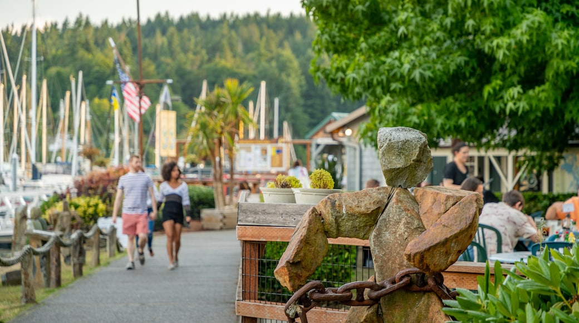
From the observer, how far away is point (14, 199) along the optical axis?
25.7m

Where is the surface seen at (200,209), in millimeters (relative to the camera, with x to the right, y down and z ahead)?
(-3386, 1825, 27688)

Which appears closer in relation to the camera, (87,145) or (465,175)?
(465,175)

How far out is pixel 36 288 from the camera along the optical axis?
399 inches

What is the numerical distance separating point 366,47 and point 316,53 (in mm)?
1248

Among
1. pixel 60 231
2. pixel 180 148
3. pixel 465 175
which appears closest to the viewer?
pixel 465 175

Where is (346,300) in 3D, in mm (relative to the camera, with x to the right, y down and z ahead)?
(243, 597, 3141)

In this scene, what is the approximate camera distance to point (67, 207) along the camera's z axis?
49.7ft

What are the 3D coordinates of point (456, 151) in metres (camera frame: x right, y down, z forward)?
(2.32, -0.14, 10.16)

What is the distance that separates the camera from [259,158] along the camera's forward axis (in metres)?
48.8

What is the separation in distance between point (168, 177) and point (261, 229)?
24.5ft

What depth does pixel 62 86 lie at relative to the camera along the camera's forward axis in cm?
7338

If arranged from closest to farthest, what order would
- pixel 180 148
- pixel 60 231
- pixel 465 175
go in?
pixel 465 175 → pixel 60 231 → pixel 180 148

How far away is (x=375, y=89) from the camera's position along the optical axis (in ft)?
37.4

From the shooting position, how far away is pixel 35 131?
41625 millimetres

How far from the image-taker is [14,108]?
34.5m

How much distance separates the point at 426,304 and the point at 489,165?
771 inches

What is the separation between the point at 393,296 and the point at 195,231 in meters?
22.0

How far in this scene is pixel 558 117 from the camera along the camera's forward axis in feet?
36.9

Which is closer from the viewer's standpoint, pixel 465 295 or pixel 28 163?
pixel 465 295

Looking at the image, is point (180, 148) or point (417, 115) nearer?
point (417, 115)

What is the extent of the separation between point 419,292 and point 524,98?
7290 millimetres

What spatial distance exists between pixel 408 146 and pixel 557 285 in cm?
118
